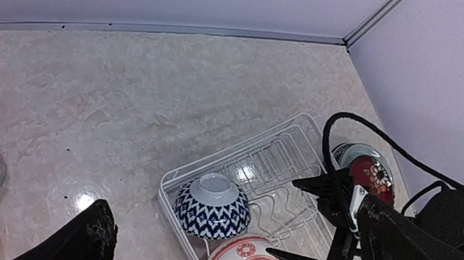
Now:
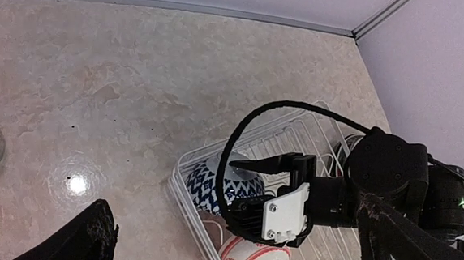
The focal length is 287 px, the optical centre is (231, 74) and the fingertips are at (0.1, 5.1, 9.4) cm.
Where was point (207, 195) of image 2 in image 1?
[193, 222]
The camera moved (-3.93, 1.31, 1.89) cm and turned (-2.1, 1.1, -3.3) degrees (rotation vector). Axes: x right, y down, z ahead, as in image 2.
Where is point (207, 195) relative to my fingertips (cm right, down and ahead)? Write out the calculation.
Match in image 1: (193, 222)
Lens distortion: too large to triangulate
Depth by eye ≈ 33.7 cm
Right of the camera ≈ -3.0 cm
Down from the camera ≈ 15.2 cm
Offset = (right, down, depth) - fingertips = (-3.0, 15.2, 33.7) - (0.1, 5.1, 9.4) = (-3.1, 10.1, 24.3) cm
Is that point where the fingertips would close? no
